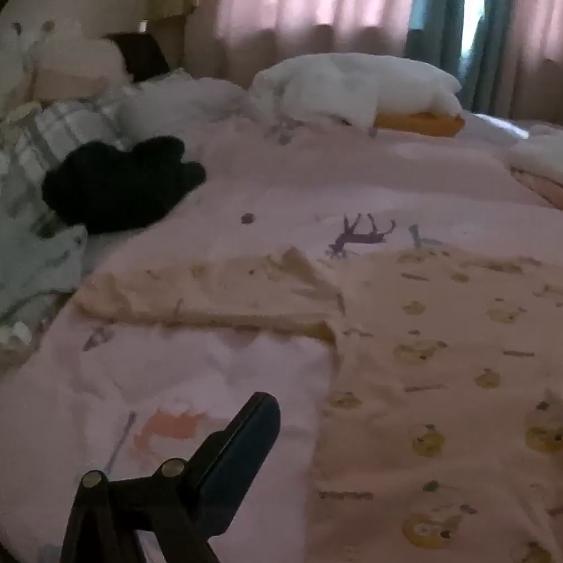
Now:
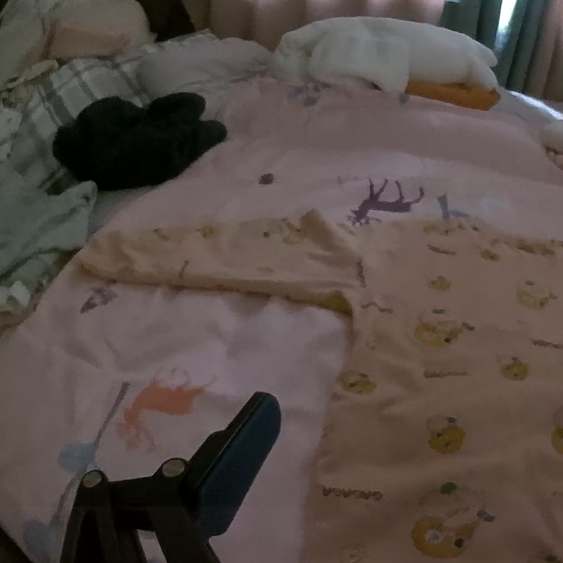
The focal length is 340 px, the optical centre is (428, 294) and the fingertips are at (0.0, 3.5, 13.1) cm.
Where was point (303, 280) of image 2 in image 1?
[289, 312]
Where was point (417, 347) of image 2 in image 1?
[396, 366]
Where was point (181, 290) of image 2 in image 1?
[177, 327]
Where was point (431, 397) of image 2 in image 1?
[412, 409]
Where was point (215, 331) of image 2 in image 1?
[211, 362]
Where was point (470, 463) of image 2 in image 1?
[451, 464]
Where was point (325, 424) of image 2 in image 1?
[317, 438]
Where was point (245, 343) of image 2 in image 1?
[240, 372]
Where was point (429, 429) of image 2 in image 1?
[411, 436]
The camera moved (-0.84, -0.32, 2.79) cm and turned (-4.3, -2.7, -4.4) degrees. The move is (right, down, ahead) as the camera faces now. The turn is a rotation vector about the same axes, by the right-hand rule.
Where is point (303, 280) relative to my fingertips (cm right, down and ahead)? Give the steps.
In image 1: (289, 312)
Lens distortion: small
Without the rotation = (289, 312) rotated by (4.3, 2.7, 4.4) degrees = (307, 276)
Disparity in x = 307 - 303 = 4 px, too small to triangulate
Depth by eye ≈ 27.5 cm
Right of the camera ≈ -10.6 cm
Down from the camera ≈ -1.3 cm
Offset = (right, down, depth) - fingertips = (-10.6, -1.3, 27.5) - (0.0, 3.5, 13.1) = (-10.6, -4.8, 14.4) cm
Would the fingertips close on that exact spot? no
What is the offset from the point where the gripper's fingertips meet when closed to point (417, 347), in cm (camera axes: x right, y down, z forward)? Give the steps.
In image 1: (396, 366)
Lens distortion: small
Without the rotation = (396, 366) rotated by (4.3, 2.7, 4.4) degrees = (408, 338)
Disparity in x = 408 - 417 = -9 px, too small to triangulate
Depth by eye ≈ 25.1 cm
Right of the camera = (x - centre x) * depth / focal length = (417 - 428) * 25.1 / 340 = -0.8 cm
Down from the camera = (y - centre y) * depth / focal length = (347 - 294) * 25.1 / 340 = 3.9 cm
Offset = (right, down, depth) - fingertips = (-0.8, 3.9, 25.1) - (0.0, 3.5, 13.1) = (-0.8, 0.4, 12.0) cm
Would the fingertips close on that exact spot? no
